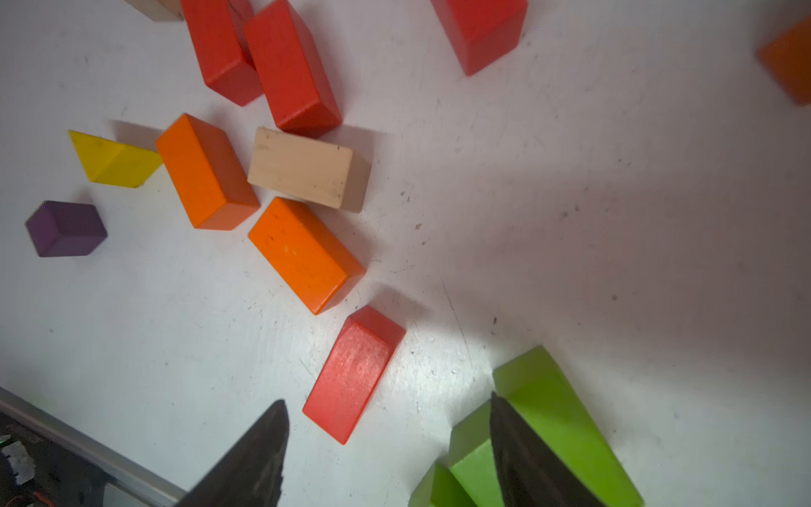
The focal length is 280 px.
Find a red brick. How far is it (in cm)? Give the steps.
Position in the image: (370, 336)
Opposite edges: (326, 360), (376, 386)
Apparent size = √((376 - 326)² + (386 - 360)²) = 56 px
Real size ≈ 2.9 cm
Distance from the camera = focal length · real size / apparent size = 280 · 2.9 / 56 = 14.5 cm
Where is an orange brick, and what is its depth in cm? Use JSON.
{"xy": [218, 197], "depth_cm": 16.6}
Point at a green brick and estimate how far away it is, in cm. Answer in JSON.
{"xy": [437, 492], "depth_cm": 14.9}
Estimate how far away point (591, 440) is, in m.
0.12
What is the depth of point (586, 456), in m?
0.12
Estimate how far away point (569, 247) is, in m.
0.15
